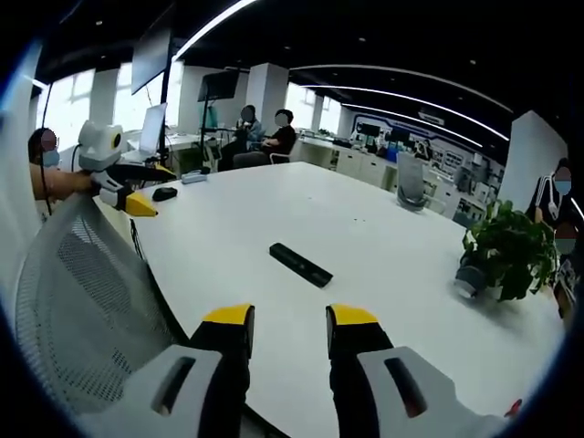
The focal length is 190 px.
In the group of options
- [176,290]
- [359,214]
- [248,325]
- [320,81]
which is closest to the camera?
[248,325]

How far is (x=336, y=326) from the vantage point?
3.40 inches

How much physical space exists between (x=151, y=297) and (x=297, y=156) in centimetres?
356.2

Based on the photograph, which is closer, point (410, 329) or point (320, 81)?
point (410, 329)

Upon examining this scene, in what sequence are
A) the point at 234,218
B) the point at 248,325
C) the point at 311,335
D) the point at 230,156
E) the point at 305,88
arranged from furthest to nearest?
1. the point at 305,88
2. the point at 230,156
3. the point at 234,218
4. the point at 311,335
5. the point at 248,325

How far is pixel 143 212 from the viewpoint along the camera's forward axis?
0.201 meters

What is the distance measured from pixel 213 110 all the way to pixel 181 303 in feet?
6.745

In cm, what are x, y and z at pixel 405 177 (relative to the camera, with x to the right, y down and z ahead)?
(96.9, -35.6, 138.2)

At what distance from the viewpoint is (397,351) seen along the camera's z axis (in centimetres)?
5.7

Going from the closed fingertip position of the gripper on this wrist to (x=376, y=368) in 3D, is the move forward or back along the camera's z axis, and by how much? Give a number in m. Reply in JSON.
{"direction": "back", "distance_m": 0.077}

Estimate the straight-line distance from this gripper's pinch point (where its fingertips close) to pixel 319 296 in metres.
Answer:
0.230

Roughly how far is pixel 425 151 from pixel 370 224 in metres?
4.948

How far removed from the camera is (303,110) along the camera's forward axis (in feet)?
16.248

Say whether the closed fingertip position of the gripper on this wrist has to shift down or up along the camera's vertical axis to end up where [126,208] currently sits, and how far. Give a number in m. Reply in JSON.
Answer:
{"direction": "up", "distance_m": 0.070}

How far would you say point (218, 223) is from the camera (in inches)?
20.20

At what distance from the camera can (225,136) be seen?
241.6 cm

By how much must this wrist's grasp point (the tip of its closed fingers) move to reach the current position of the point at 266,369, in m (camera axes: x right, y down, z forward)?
(-0.043, 0.147, 0.074)

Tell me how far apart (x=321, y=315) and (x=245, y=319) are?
245 mm

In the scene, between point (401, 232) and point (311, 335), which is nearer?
point (311, 335)

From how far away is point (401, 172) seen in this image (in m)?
1.377

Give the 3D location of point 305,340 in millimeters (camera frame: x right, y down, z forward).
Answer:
(23, 184, 251)

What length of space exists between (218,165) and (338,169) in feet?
5.762

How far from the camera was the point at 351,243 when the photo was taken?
0.510m

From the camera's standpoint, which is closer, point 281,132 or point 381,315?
point 381,315

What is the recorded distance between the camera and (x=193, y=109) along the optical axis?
3549mm

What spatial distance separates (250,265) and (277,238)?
0.122 meters

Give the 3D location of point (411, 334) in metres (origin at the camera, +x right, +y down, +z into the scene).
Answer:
(0.221, 0.210, 0.254)
